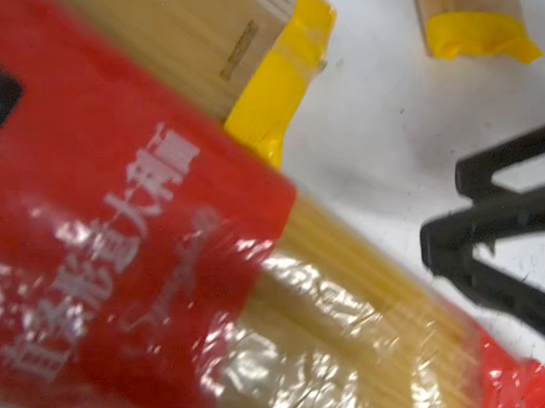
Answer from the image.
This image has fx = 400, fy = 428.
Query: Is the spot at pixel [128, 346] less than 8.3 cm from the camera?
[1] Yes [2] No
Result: 2
